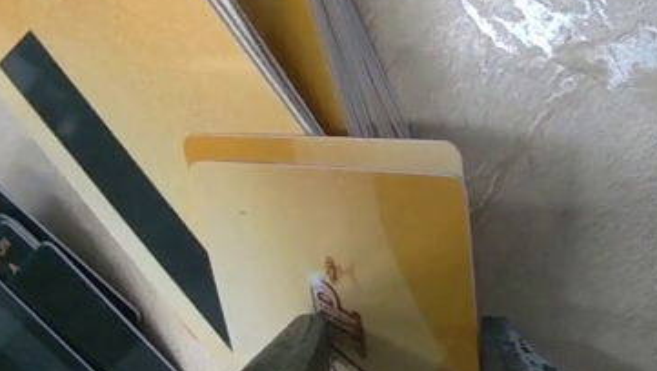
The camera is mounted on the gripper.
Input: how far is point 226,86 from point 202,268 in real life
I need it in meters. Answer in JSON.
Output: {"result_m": 0.037}
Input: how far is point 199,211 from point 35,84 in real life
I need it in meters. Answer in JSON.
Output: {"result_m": 0.040}
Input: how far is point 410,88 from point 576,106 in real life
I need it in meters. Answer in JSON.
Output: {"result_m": 0.035}
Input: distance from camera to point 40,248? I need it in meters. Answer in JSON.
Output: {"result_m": 0.209}
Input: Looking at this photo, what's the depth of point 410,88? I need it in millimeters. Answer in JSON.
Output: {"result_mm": 162}
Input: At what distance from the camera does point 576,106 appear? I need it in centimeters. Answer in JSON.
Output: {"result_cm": 14.3}
